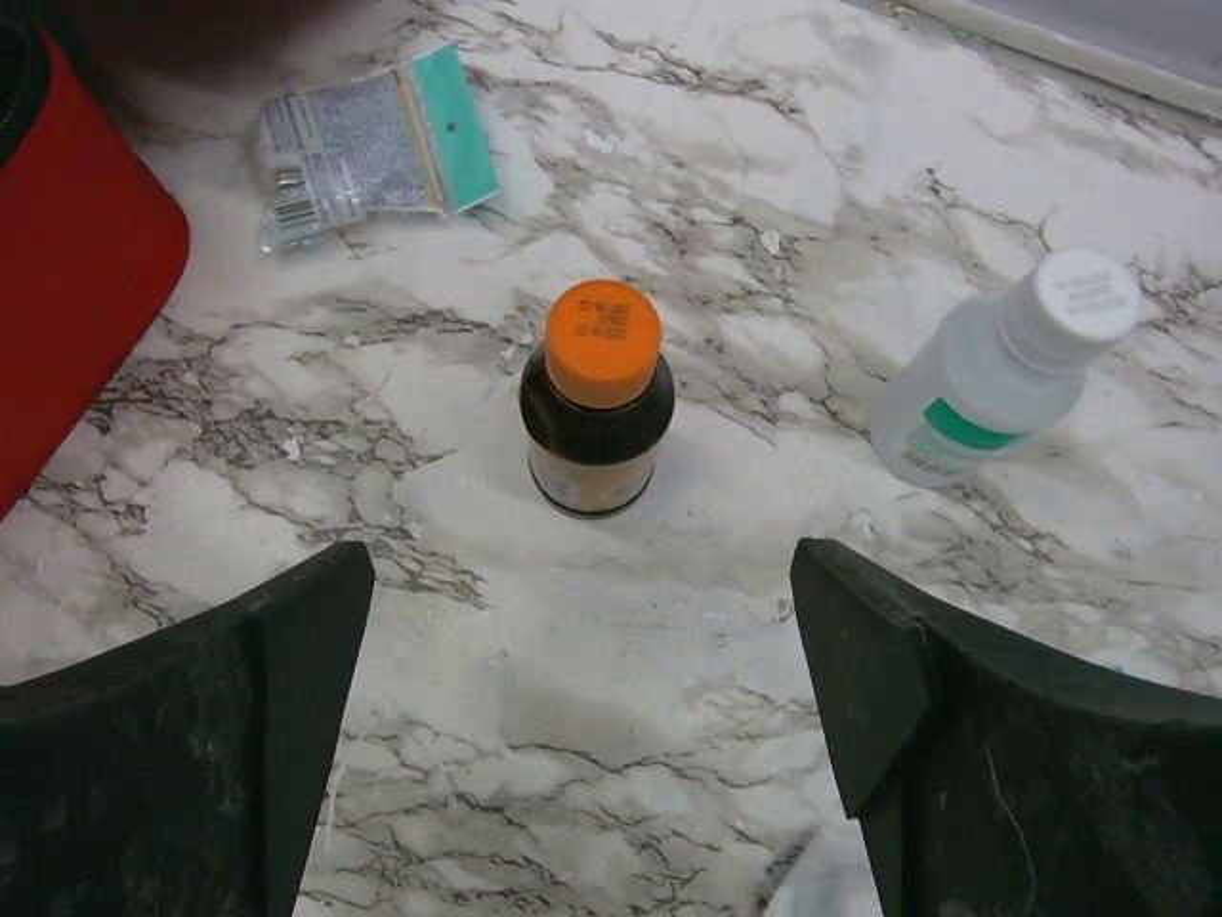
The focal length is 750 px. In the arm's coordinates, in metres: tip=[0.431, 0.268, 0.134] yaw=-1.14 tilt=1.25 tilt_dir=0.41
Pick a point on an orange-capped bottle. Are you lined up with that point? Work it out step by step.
Orange-capped bottle: at (600, 402)
Going straight down, the gripper lands at: (575, 638)
Offset right in the picture ≈ 0.005 m
Offset up in the picture ≈ 0.045 m
Picture right, in the arm's axes = (cos(yaw), sin(yaw)) = (cos(-1.14), sin(-1.14)) = (0.418, -0.909)
Picture up, in the arm's axes = (-sin(yaw), cos(yaw)) = (0.909, 0.418)
Move = offset right × picture right + offset up × picture up = 0.005 × (0.418, -0.909) + 0.045 × (0.909, 0.418) = (0.043, 0.014) m
New position = tip + move = (0.431, 0.268) + (0.043, 0.014) = (0.474, 0.282) m
Distance to move = √(0.043² + 0.014²) = 0.045 m
Lined up (within 0.02 m)? 0.045 ≥ 0.02, so no
